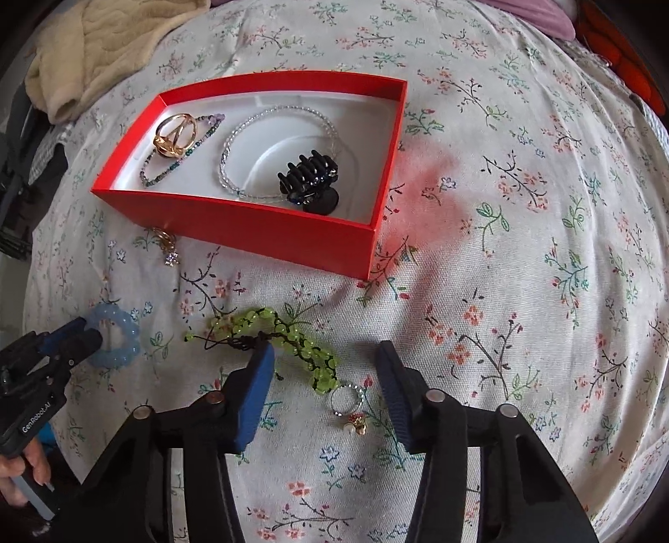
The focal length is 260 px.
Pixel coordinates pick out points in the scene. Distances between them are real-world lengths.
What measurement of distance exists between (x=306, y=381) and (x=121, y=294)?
15.0 cm

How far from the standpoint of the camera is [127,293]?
5.76 inches

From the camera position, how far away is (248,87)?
12.1 cm

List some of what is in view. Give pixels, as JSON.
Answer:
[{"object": "green bead bracelet", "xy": [289, 343]}]

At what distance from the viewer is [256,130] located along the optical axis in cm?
12.1

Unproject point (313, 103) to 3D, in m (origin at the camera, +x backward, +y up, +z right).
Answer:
(-0.117, 0.098, -0.008)

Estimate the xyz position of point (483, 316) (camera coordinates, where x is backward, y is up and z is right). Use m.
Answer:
(-0.111, -0.017, 0.078)

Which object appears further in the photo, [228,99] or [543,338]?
[228,99]

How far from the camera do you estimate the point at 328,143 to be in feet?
0.374

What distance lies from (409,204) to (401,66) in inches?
5.79

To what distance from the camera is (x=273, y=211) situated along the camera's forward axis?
8.2 cm

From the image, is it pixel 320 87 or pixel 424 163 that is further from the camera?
pixel 424 163

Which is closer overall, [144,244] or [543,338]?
[543,338]

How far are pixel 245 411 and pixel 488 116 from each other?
0.238 m

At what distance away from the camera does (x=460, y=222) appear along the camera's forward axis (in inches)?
4.86

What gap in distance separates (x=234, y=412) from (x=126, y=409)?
0.458 ft

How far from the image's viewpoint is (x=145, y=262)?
151 millimetres

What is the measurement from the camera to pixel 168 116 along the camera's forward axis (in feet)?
0.448
